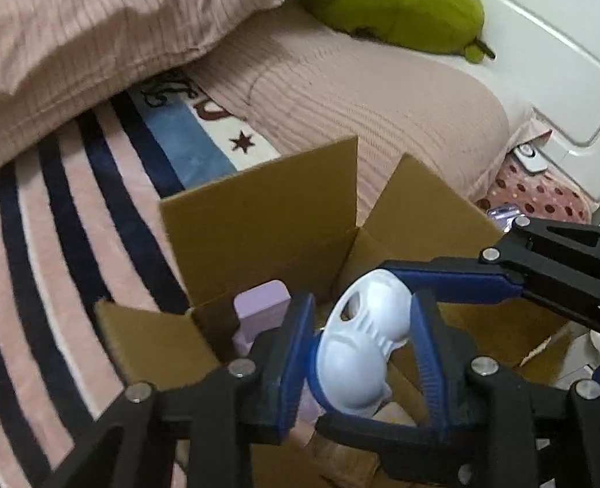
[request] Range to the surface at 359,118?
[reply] 39.0 centimetres.
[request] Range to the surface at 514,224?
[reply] 13.6 centimetres.
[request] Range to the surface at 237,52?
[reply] 47.0 centimetres.
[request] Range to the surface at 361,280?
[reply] 12.7 centimetres.
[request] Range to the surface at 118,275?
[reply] 31.3 centimetres.
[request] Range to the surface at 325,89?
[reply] 42.5 centimetres.
